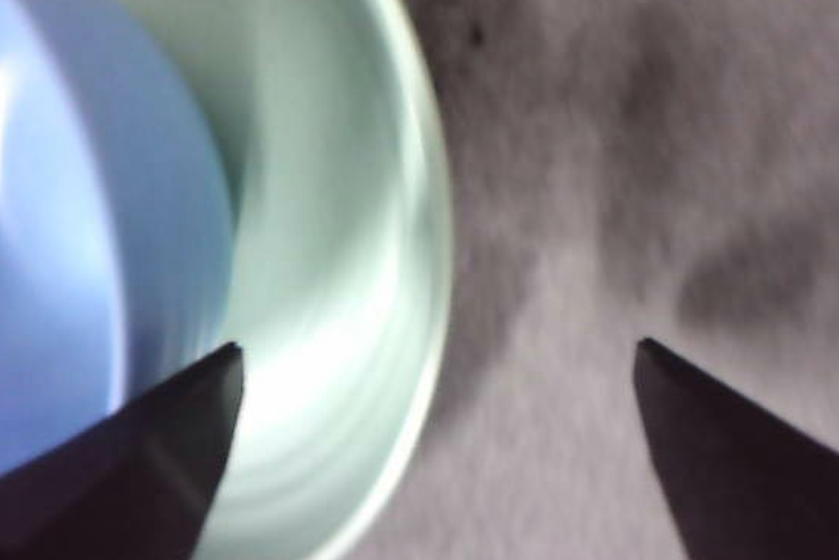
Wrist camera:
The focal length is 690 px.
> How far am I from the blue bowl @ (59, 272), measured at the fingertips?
10.7 centimetres
